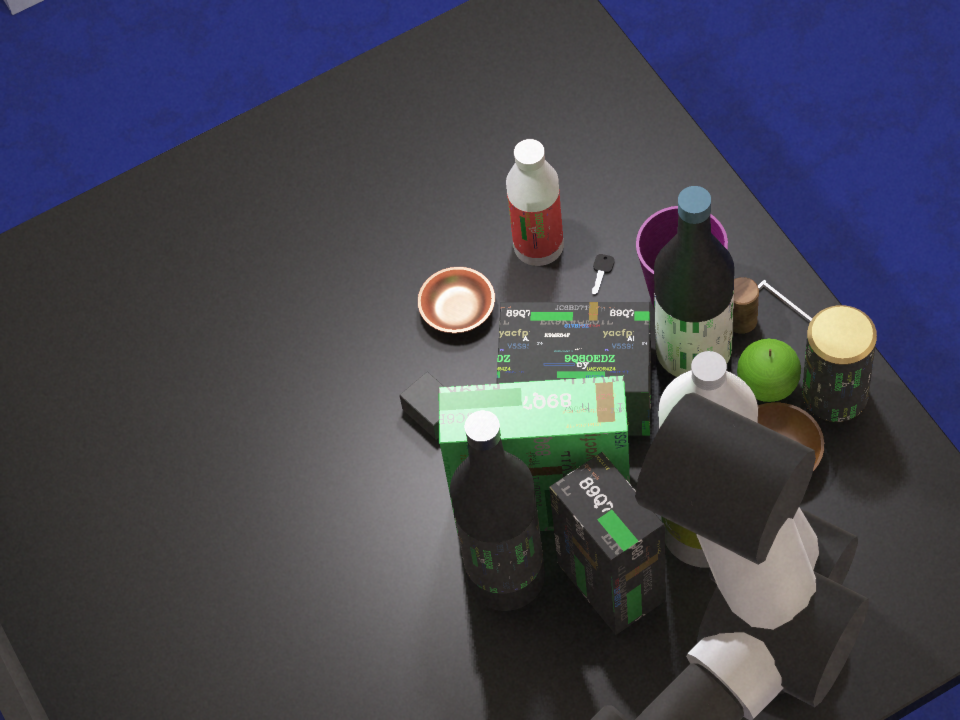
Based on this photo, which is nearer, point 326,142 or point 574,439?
point 574,439

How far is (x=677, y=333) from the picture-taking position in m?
2.186

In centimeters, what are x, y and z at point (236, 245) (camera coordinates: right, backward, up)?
(-26.1, -243.0, 12.3)

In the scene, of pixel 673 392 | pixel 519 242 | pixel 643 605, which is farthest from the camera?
pixel 519 242

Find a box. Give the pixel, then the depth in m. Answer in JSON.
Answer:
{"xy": [580, 347], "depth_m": 2.228}

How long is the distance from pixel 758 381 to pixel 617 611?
0.285m

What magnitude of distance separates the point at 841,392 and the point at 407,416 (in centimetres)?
43.8

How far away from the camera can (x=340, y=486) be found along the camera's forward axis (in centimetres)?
227.1

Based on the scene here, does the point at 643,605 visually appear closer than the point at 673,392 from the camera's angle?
No

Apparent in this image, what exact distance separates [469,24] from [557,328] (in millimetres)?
479

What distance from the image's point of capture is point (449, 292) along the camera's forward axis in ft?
7.786

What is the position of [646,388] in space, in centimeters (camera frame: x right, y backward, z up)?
(16.1, -219.9, -2.8)

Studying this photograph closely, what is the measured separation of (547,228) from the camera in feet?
7.648

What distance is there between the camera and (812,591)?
170.2 centimetres

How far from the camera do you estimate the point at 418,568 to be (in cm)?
221.8

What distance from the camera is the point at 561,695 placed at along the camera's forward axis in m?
2.139

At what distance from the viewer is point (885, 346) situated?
316.4 cm

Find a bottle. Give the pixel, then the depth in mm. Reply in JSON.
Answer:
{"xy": [534, 206], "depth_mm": 2292}

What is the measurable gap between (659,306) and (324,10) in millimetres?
1520
